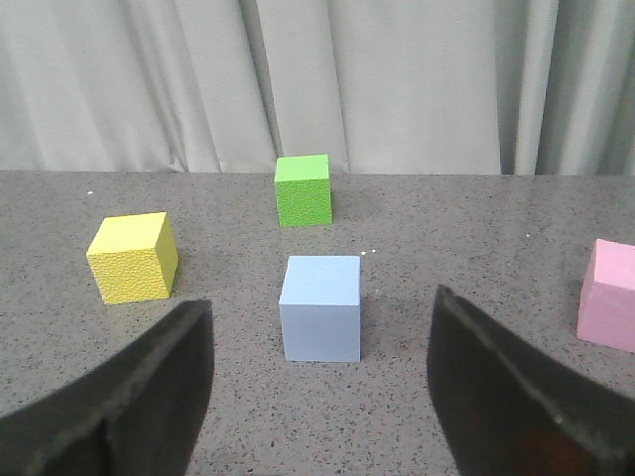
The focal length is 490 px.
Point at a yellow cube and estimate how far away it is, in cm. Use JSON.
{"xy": [134, 258], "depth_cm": 43.9}
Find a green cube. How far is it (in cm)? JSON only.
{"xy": [303, 187], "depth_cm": 53.0}
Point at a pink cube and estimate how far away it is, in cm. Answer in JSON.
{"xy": [607, 296], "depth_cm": 36.0}
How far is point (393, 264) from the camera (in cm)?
48.8
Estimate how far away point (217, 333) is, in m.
0.42
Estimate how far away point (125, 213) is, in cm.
61.1
